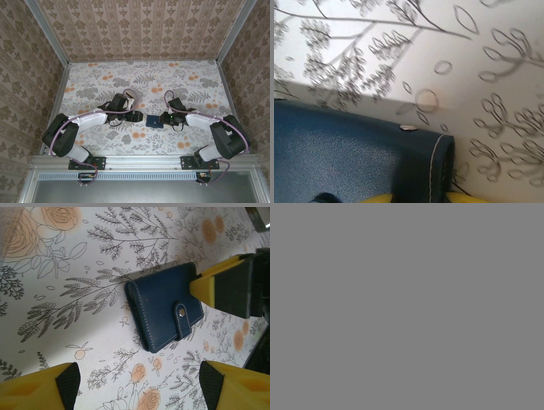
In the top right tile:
Looking through the camera, the card holder seen at 329,168 is about 0.10 meters away.
Of the surface at 521,25 and the surface at 287,174, the shallower in depth is the surface at 521,25.
The distance between the camera and the surface at 507,71 comes out to 0.08 meters.
The camera is separated from the surface at 385,74 by 0.10 meters.
The surface at 287,152 is at a depth of 0.11 meters.
In this image, the depth of the surface at 395,122 is roughly 0.10 meters.
Measured from the camera, the surface at 308,95 is 0.12 meters away.
